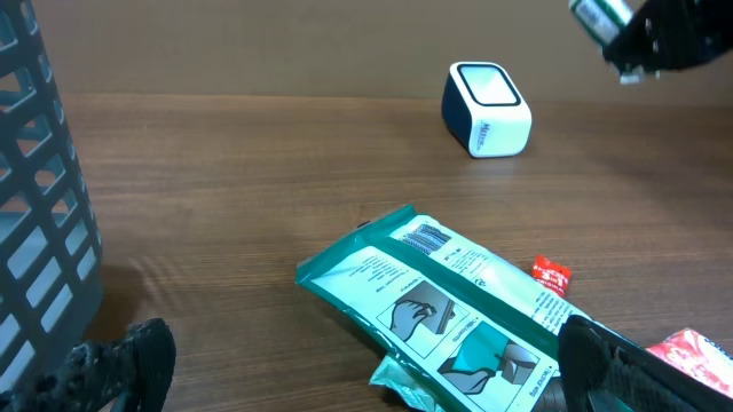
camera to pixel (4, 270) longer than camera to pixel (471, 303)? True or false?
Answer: false
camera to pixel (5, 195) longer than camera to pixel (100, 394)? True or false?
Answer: true
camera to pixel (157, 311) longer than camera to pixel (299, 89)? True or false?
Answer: false
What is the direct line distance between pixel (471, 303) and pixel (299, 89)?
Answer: about 0.460 m
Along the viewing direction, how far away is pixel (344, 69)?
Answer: about 0.581 m
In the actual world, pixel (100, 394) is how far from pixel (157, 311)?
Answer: about 0.231 m
